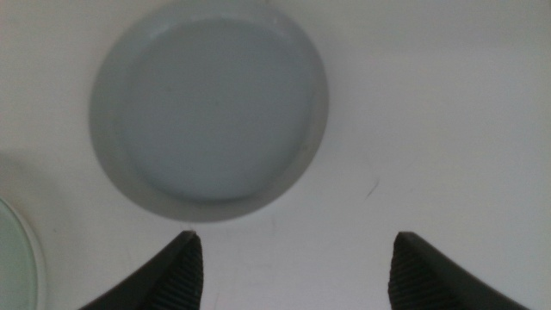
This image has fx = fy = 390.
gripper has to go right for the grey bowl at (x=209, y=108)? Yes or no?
No
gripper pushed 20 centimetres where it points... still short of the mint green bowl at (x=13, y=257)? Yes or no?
No
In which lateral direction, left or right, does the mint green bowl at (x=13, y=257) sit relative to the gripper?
Left
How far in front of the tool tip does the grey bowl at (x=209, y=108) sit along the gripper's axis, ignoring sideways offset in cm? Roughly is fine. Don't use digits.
Twenty-one centimetres
